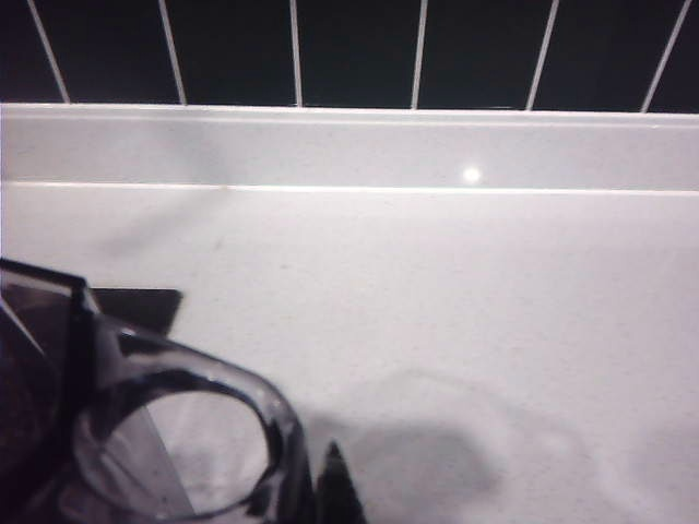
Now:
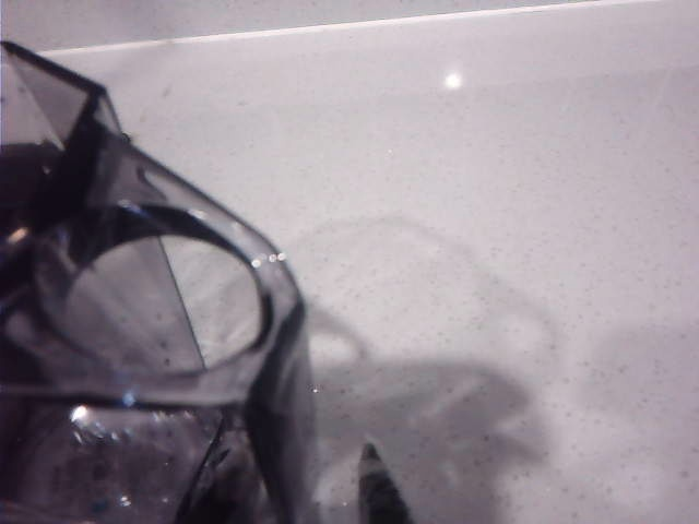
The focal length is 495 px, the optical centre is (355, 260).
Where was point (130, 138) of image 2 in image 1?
[183, 294]
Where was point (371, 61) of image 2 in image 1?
[405, 232]
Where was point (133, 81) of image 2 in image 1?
[189, 228]
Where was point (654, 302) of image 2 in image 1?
out of view
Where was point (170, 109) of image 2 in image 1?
[221, 265]
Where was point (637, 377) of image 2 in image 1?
out of view
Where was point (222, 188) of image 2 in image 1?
[262, 363]
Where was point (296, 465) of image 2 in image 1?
out of view
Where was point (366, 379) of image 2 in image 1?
out of view
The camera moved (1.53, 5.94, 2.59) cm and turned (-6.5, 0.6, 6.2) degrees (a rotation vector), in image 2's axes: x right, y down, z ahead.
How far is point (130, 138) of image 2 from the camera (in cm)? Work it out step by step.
Same point in image 1: (183, 294)
Lens distortion: small
With the camera's turn undone = (183, 294) rotated by (6.5, -0.6, -6.2) degrees = (179, 257)
Disparity in y = 257 − 138 = 119 px
Pixels from centre = 257 − 260 = -3 px
Depth = (focal length × move down − pixels from centre × move ahead) ÷ disparity = (495 × 5.94 − (-3) × 2.59) ÷ 119 = (2940.3 − (-7.77)) ÷ 119 = 2948.07 ÷ 119 = 24.8 cm
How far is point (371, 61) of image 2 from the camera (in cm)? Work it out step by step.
Same point in image 1: (405, 232)
Lens distortion: small
With the camera's turn undone = (405, 232) rotated by (6.5, -0.6, -6.2) degrees = (394, 170)
Disparity in y = 170 − 61 = 109 px
Pixels from centre = 170 − 260 = -90 px
Depth = (focal length × move down − pixels from centre × move ahead) ÷ disparity = (495 × 5.94 − (-90) × 2.59) ÷ 109 = (2940.3 − (-233.1)) ÷ 109 = 3173.4 ÷ 109 = 29.1 cm
